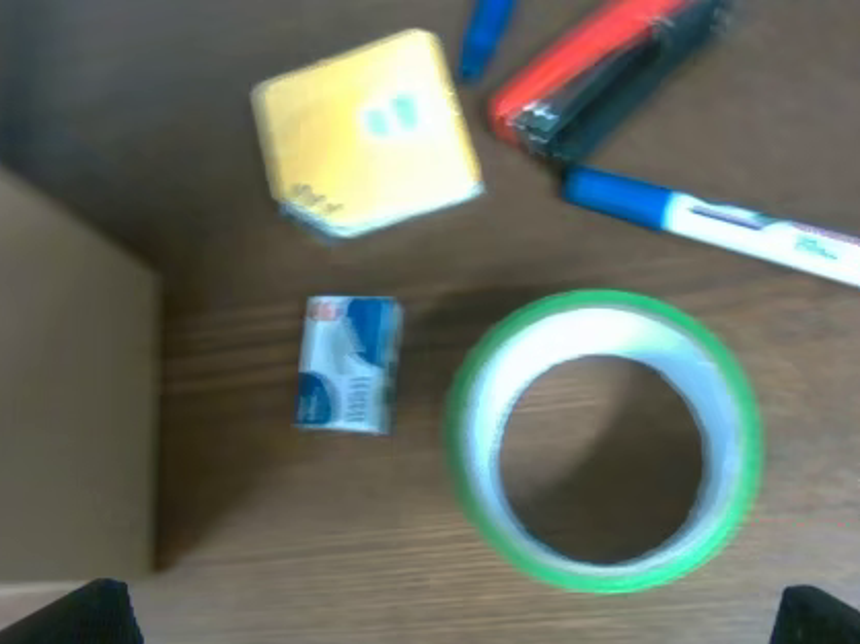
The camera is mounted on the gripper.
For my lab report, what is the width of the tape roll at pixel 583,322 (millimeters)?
89mm

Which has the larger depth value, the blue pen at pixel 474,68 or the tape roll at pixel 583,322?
the blue pen

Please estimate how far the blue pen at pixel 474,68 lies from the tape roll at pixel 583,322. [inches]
5.5in

